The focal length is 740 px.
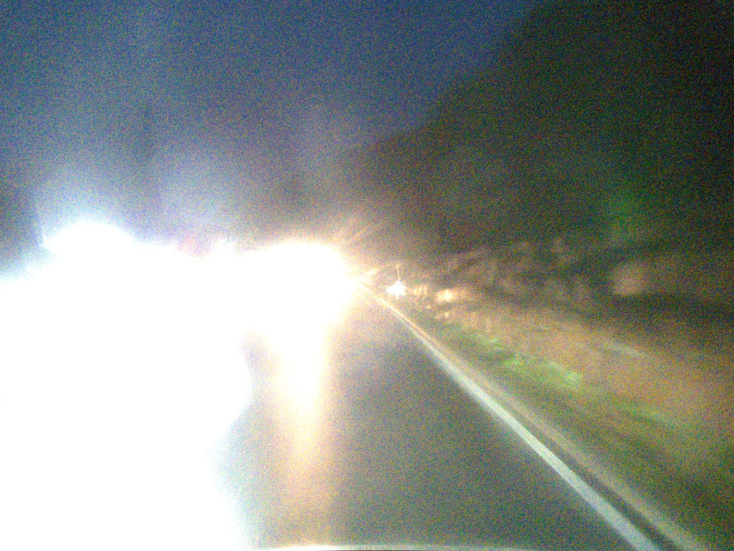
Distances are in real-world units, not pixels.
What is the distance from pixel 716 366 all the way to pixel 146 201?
112 feet

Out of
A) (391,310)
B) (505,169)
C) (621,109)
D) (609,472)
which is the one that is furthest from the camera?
(505,169)

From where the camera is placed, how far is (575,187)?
984 inches

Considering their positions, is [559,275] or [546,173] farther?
[546,173]

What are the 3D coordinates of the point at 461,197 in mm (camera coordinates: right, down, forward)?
(6373, -5010, 50066)

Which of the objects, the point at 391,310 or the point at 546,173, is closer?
the point at 546,173

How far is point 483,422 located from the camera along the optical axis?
784 centimetres

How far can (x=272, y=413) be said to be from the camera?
8.07 metres

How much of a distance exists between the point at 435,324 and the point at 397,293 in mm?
17419

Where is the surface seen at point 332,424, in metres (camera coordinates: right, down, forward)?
(-0.35, 1.44, 7.51)

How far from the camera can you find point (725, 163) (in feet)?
53.6

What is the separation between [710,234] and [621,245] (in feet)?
7.82

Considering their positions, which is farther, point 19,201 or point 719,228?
point 19,201

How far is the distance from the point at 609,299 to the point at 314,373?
15.2 feet

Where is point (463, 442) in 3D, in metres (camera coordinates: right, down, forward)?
(0.91, 1.49, 6.94)

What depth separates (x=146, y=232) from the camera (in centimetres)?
3731

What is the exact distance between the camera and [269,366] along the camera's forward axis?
489 inches

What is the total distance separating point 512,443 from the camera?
6.85 meters

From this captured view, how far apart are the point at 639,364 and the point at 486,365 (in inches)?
151

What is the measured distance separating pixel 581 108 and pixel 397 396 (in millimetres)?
17579

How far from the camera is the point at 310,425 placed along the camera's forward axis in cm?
753

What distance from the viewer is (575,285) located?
1049 cm

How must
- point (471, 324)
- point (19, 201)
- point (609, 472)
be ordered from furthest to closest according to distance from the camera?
point (19, 201)
point (471, 324)
point (609, 472)
